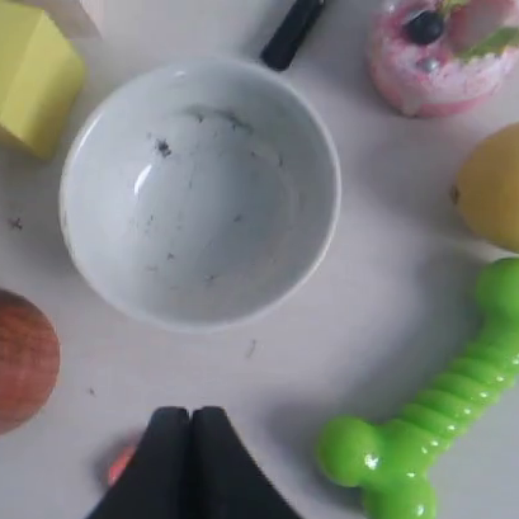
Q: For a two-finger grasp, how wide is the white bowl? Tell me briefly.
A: 12.2cm or so.
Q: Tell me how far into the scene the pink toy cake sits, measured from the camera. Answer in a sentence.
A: The pink toy cake sits about 27.5cm away.
